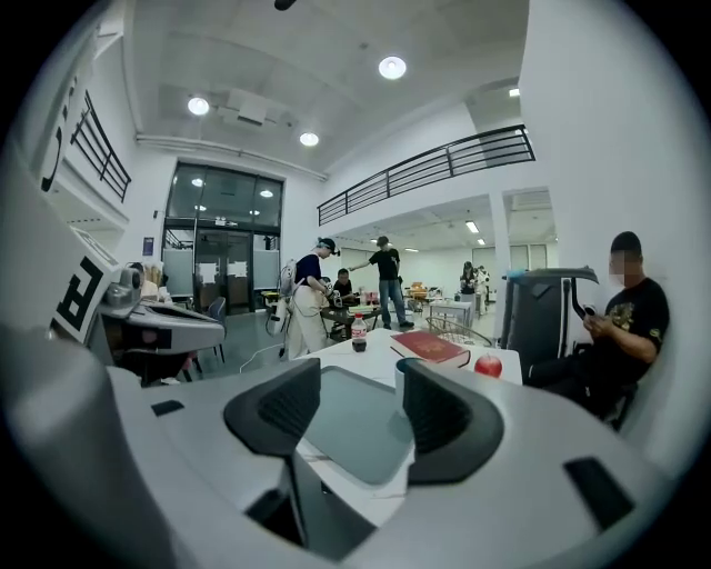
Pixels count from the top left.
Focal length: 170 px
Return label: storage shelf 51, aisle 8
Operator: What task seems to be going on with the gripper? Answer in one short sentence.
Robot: The gripper seems to be getting ready to handle items on the table.
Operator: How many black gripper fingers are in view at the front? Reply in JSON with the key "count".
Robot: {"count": 2}
Operator: What's the camera's distance to point (254,176)? Use meters. No need to be exact.
Robot: 4.5
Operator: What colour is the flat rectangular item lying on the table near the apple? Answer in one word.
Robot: Red
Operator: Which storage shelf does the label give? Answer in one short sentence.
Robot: The label gives storage shelf 51.
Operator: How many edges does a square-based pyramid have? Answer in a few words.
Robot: Eight edges
